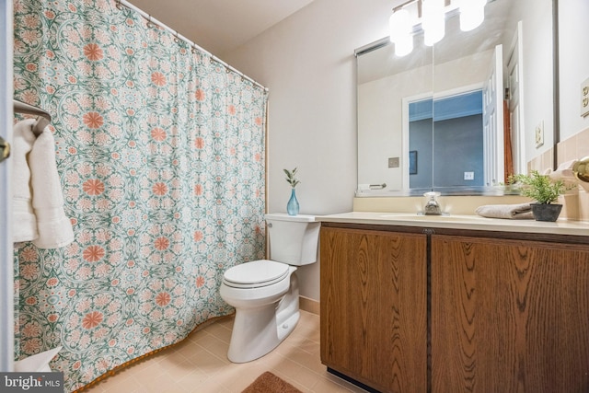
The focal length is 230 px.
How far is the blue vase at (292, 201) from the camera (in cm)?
176.1
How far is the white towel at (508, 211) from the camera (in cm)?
91.1
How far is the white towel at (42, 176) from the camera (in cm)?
66.9
